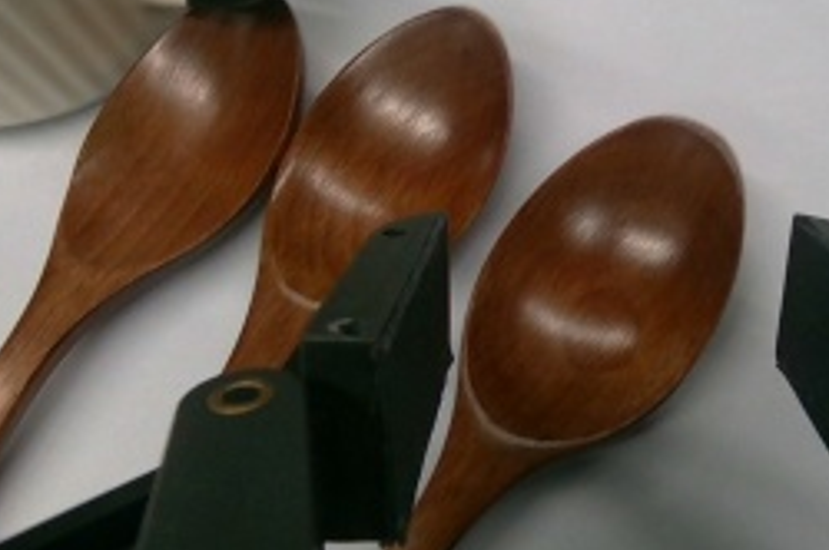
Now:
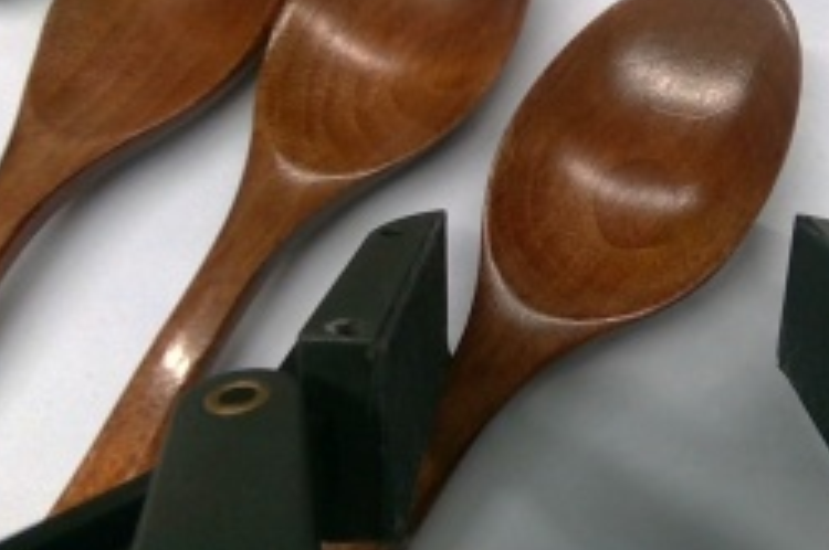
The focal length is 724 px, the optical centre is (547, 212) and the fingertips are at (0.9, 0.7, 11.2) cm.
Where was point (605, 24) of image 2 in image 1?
[573, 167]
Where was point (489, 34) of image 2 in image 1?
[470, 174]
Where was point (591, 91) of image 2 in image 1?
[561, 226]
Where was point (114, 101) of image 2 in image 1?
[136, 232]
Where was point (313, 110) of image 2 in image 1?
[313, 243]
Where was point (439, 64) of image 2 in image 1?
[426, 200]
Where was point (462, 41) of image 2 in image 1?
[447, 179]
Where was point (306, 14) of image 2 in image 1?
[310, 153]
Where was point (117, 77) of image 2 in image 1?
[139, 209]
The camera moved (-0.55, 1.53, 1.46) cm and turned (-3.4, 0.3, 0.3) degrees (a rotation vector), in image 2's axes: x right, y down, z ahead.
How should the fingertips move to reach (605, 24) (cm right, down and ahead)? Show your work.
Same point in image 1: (573, 167)
Lens distortion: small
Without the rotation = (573, 167) rotated by (3.4, -0.3, -0.3) degrees = (569, 124)
Shift in y = 124 - 24 = 100 px
Pixels from centre = 124 - 212 = -88 px
Depth = (focal length * move down - pixels from centre * move ahead) / shift = (724 * 1.53 - (-88) * 1.46) / 100 = (1107.72 - (-128.48)) / 100 = 1236.2 / 100 = 12.4 cm
Right of the camera = (x - centre x) * depth / focal length = (605 - 547) * 12.4 / 724 = 1.0 cm
Down from the camera = (y - centre y) * depth / focal length = (24 - 212) * 12.4 / 724 = -3.2 cm
From the fingertips = (right, down, depth) - fingertips = (1.0, -3.2, 12.4) - (0.9, 0.7, 11.2) = (0.1, -3.9, 1.2) cm
Between the fingers? no
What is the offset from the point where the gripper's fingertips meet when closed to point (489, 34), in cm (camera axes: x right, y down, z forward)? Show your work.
Same point in image 1: (470, 174)
Lens distortion: small
Without the rotation = (470, 174) rotated by (3.4, -0.3, -0.3) degrees = (465, 131)
Shift in y = 131 - 34 = 97 px
Pixels from centre = 131 - 212 = -81 px
Depth = (focal length * move down - pixels from centre * move ahead) / shift = (724 * 1.53 - (-81) * 1.46) / 97 = (1107.72 - (-118.26)) / 97 = 1225.98 / 97 = 12.6 cm
Right of the camera = (x - centre x) * depth / focal length = (489 - 547) * 12.6 / 724 = -1.0 cm
Down from the camera = (y - centre y) * depth / focal length = (34 - 212) * 12.6 / 724 = -3.1 cm
From the fingertips = (right, down, depth) - fingertips = (-1.0, -3.1, 12.6) - (0.9, 0.7, 11.2) = (-1.9, -3.8, 1.4) cm
Between the fingers? no
